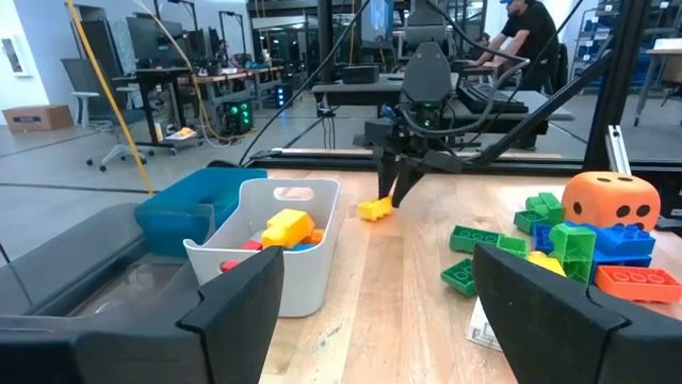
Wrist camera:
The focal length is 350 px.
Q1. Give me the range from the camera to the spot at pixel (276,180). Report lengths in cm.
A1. 48.5 cm

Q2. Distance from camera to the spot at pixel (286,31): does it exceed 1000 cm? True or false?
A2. false

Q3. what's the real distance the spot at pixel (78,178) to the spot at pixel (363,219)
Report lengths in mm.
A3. 3943 mm

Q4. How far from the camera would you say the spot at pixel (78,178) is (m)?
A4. 3.423 m

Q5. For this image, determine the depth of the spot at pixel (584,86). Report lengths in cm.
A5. 64.4 cm

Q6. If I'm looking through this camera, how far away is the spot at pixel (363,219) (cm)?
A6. 55.0 cm

